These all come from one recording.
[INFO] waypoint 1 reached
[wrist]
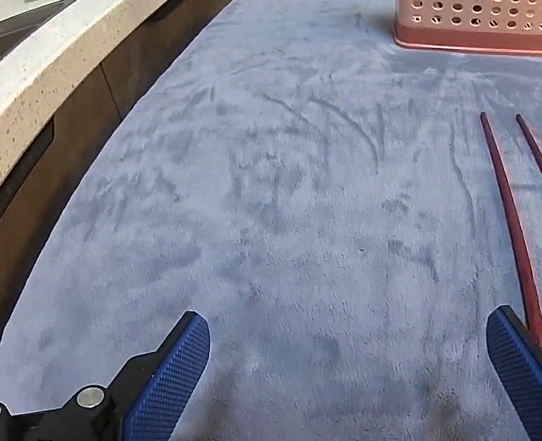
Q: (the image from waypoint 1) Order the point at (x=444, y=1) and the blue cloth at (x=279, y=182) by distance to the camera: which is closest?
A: Comparing how far the point at (x=444, y=1) and the blue cloth at (x=279, y=182) are from the camera, the nearer is the blue cloth at (x=279, y=182).
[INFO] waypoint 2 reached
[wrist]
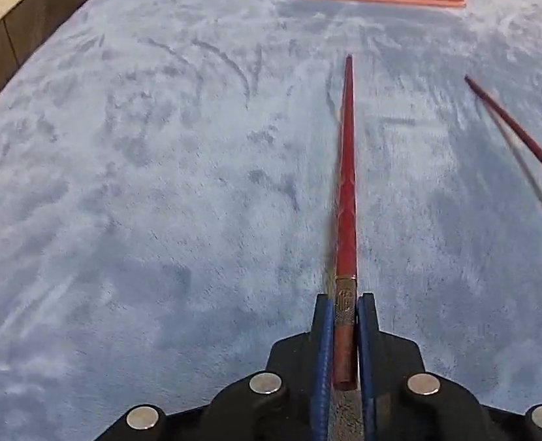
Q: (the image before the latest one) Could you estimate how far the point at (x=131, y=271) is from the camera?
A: Measured from the camera, the point at (x=131, y=271) is 8.9 inches away.
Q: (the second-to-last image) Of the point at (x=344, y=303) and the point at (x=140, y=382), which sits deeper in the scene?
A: Comparing the point at (x=140, y=382) and the point at (x=344, y=303), the more distant object is the point at (x=344, y=303).
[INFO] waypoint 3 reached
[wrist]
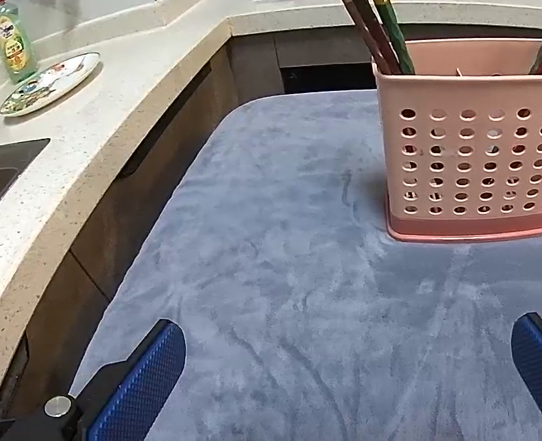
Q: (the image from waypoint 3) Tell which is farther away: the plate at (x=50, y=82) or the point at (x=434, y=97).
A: Comparing how far the plate at (x=50, y=82) and the point at (x=434, y=97) are from the camera, the farther is the plate at (x=50, y=82).
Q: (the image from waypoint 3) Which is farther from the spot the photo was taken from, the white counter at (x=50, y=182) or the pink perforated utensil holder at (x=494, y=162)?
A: Of the white counter at (x=50, y=182) and the pink perforated utensil holder at (x=494, y=162), the one with the larger depth is the white counter.
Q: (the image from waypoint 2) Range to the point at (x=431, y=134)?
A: The distance from the camera to the point at (x=431, y=134) is 8.8 inches.
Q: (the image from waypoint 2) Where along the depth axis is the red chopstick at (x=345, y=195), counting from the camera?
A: The red chopstick at (x=345, y=195) sits 7.4 inches from the camera.
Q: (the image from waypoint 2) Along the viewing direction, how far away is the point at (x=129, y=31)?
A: In camera coordinates, the point at (x=129, y=31) has a depth of 12.2 inches.
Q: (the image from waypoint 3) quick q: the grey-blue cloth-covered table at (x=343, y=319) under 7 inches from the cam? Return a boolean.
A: False
